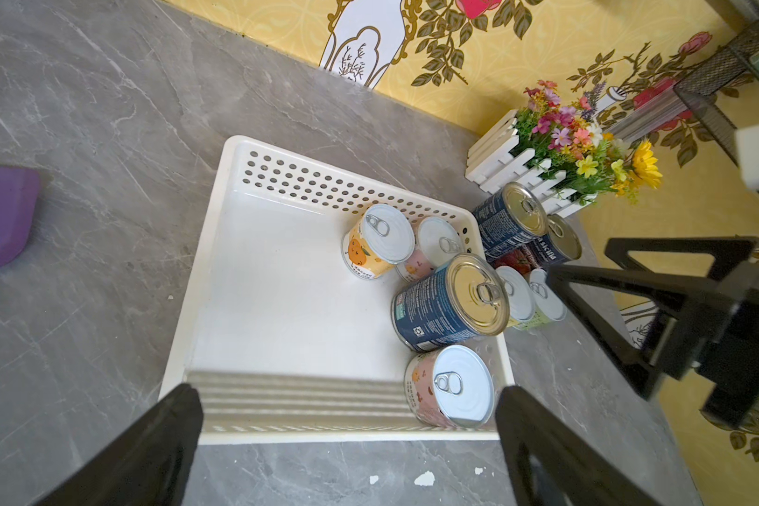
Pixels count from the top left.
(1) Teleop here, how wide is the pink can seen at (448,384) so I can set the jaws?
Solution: approx. 9.6 centimetres
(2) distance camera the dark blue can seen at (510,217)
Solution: approx. 43.9 centimetres
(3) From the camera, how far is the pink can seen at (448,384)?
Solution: approx. 32.8 centimetres
